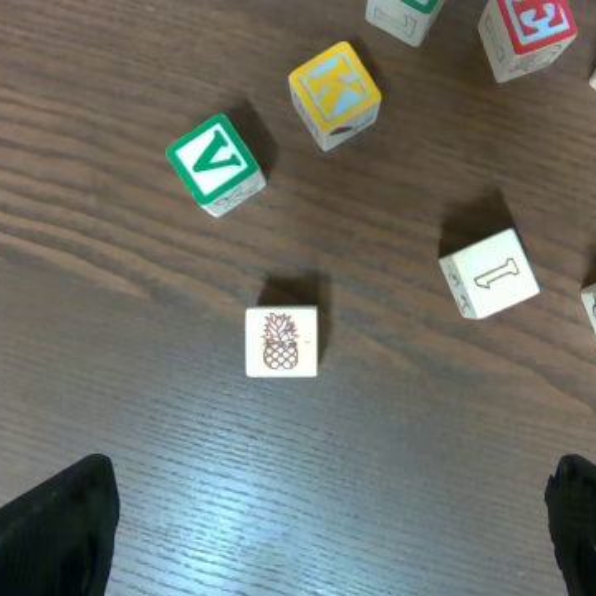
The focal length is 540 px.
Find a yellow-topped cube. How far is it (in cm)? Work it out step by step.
Pixel: (336, 98)
Edge pixels: (302, 115), (369, 75)
Apparent size = sqrt((369 - 302)^2 + (115 - 75)^2) = 78 px
Real size ≈ 3.3 cm
Depth = focal length * real size / apparent size = 540 * 3.3 / 78 = 22.8 cm
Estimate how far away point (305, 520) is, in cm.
25.9
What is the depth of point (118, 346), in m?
0.259
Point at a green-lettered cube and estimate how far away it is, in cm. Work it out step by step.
Pixel: (212, 158)
Edge pixels: (188, 185), (245, 147)
Apparent size = sqrt((245 - 188)^2 + (185 - 147)^2) = 69 px
Real size ≈ 3.0 cm
Depth = focal length * real size / apparent size = 540 * 3.0 / 69 = 23.5 cm
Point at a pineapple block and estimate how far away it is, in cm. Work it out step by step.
Pixel: (278, 325)
Edge pixels: (245, 341), (317, 341)
Apparent size = 317 - 245 = 72 px
Real size ≈ 3.0 cm
Depth = focal length * real size / apparent size = 540 * 3.0 / 72 = 22.5 cm
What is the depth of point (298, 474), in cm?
25.9
